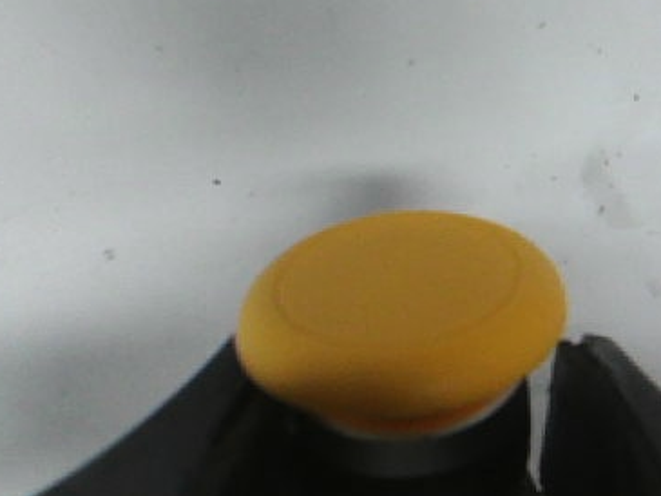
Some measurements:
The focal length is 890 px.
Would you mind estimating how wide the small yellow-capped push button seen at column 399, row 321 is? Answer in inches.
1.5
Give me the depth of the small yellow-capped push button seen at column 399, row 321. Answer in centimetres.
9.9
